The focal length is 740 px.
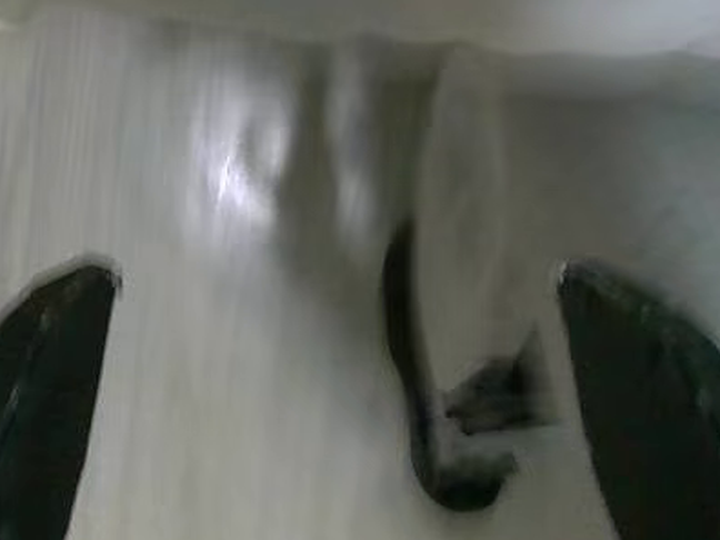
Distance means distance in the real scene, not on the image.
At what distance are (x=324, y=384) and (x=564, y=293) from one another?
16.62 inches

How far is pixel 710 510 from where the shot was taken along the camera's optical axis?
79mm

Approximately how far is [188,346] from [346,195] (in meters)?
0.15

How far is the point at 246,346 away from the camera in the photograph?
1.693ft

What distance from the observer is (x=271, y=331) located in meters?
0.52

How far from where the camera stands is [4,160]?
0.48 metres

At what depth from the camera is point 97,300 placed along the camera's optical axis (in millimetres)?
101

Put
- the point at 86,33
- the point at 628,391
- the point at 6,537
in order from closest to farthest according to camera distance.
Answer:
1. the point at 6,537
2. the point at 628,391
3. the point at 86,33

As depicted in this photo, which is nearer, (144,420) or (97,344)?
(97,344)

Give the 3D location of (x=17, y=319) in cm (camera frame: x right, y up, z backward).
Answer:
(-4.0, -0.6, -8.4)

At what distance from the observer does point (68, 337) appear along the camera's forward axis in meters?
0.09

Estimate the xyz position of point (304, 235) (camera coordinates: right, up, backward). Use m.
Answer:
(-0.039, 0.024, -0.507)

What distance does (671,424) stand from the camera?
0.281 ft

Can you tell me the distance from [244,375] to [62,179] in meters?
0.18

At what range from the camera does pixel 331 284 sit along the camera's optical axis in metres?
0.52

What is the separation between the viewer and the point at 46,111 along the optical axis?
475mm

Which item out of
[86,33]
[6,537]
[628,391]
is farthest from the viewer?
[86,33]

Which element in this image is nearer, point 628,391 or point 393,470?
point 628,391

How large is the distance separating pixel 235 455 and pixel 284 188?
19.4 centimetres

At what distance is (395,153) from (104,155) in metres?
0.20

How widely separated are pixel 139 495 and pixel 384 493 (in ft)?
0.58

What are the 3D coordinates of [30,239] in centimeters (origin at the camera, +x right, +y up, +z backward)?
(-22.5, 2.1, -48.5)

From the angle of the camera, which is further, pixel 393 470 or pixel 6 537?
pixel 393 470
